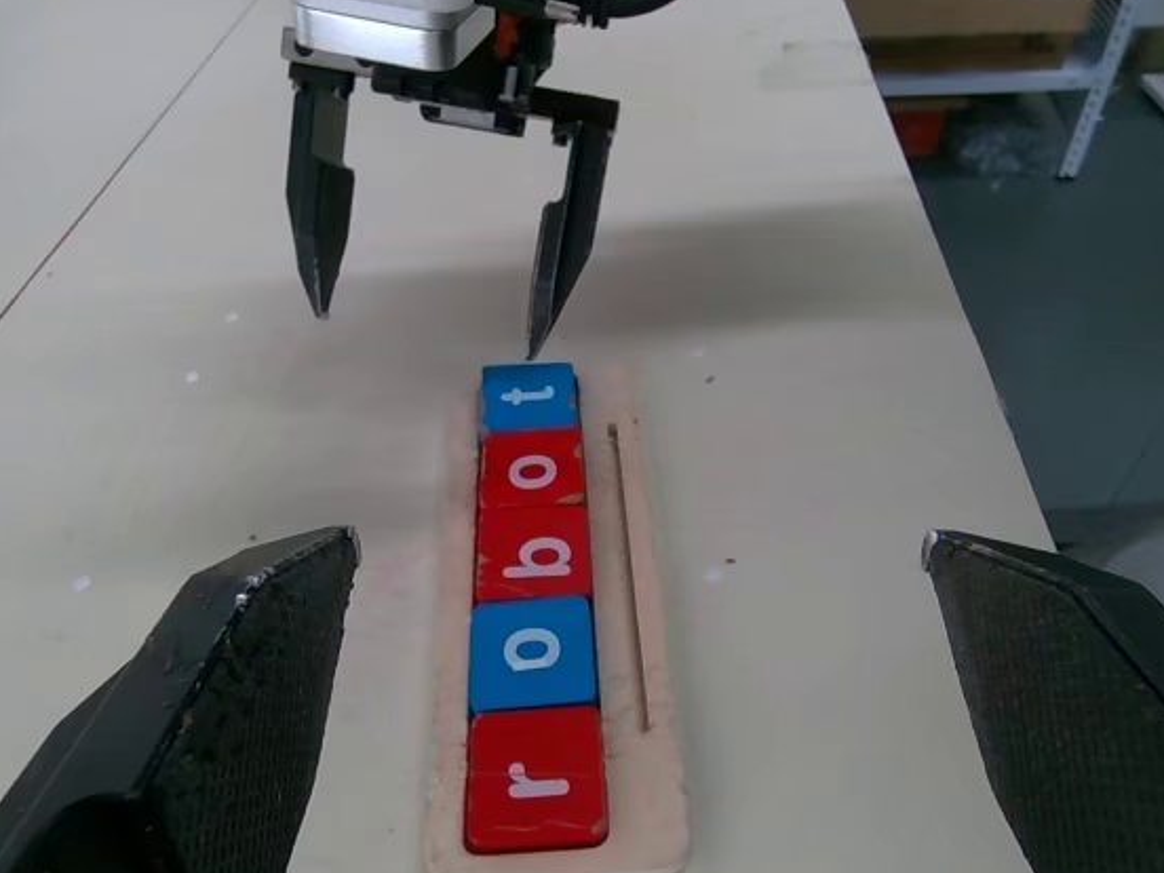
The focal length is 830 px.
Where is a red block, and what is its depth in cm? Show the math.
Location: (536, 796)
Opposite edges: (530, 712), (538, 851)
Size in pixels = sqrt((538 - 530)**2 + (851 - 712)**2) = 139 px
Actual size ~ 3.1 cm
Depth = focal length * actual size / size in pixels = 830 * 3.1 / 139 = 18.5 cm
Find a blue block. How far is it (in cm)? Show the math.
Location: (532, 648)
Opposite edges: (470, 660), (592, 648)
Size in pixels = sqrt((592 - 470)**2 + (660 - 648)**2) = 123 px
Actual size ~ 3.0 cm
Depth = focal length * actual size / size in pixels = 830 * 3.0 / 123 = 20.2 cm
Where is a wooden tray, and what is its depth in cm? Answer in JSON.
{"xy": [644, 848], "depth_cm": 17.9}
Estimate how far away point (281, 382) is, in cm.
29.3
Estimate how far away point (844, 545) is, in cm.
23.3
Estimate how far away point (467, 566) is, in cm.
23.1
